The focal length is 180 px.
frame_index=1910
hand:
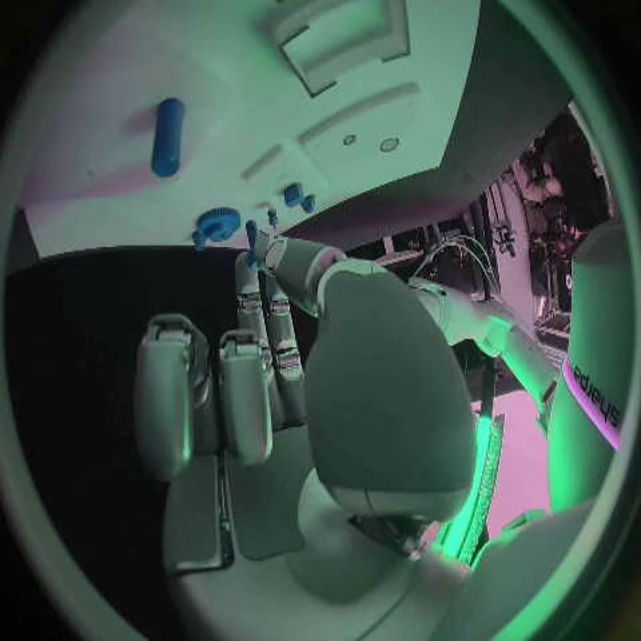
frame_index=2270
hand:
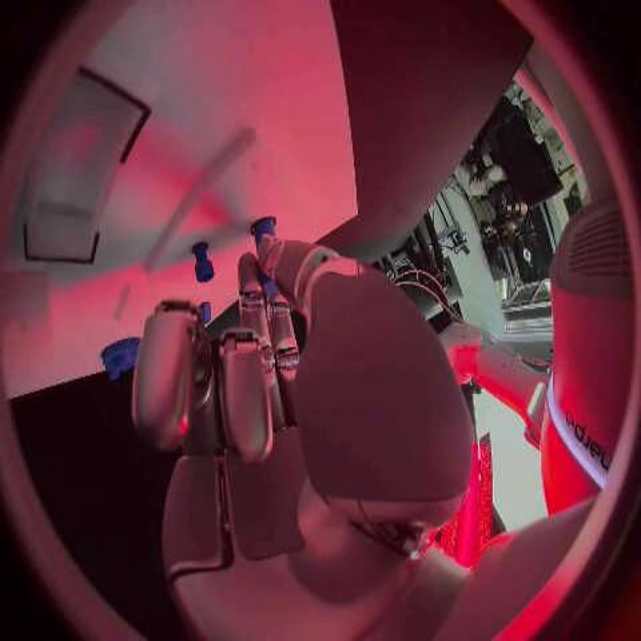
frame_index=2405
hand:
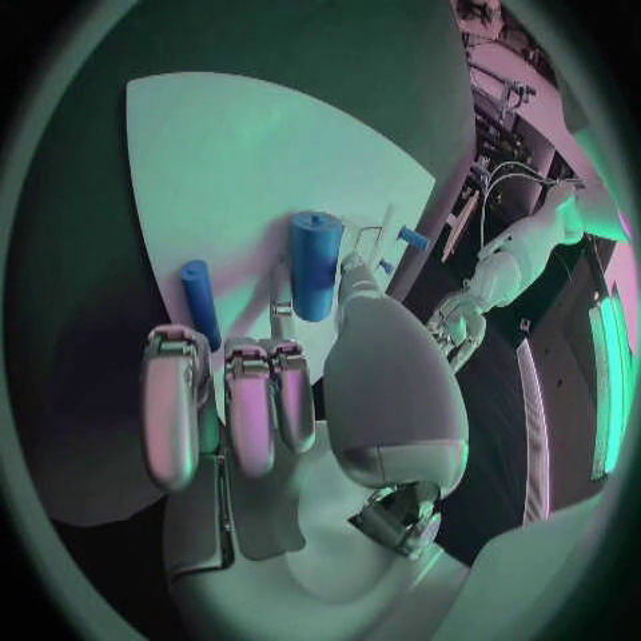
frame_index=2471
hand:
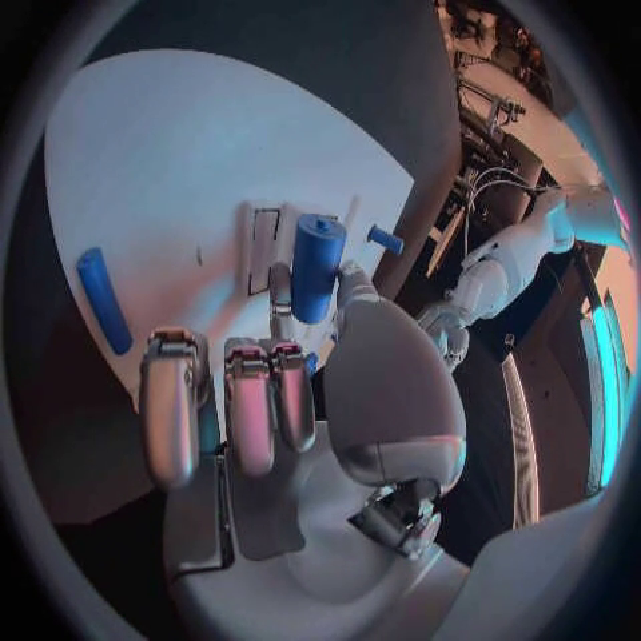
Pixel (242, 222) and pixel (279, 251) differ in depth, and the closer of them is pixel (242, 222).
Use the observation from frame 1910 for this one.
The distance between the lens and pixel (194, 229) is 20.5 cm.
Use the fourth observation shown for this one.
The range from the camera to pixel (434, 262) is 137.6 cm.
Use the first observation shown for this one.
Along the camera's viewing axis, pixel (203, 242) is 22.1 cm out.
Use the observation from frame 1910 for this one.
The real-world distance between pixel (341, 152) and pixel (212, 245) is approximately 25.5 cm.
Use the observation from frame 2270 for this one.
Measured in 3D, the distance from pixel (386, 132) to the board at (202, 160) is 12.6 cm.
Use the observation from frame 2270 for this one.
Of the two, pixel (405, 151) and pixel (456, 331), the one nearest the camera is pixel (405, 151).
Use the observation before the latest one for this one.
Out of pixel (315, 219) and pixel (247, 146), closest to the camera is pixel (247, 146).
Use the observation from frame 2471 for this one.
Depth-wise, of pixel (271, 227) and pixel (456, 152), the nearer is pixel (271, 227).
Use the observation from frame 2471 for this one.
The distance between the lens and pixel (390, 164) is 17.6 cm.
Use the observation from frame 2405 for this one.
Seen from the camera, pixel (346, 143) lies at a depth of 10.3 cm.
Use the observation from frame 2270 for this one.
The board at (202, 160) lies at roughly 6.3 cm from the camera.
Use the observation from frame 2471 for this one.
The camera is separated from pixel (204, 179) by 7.5 cm.
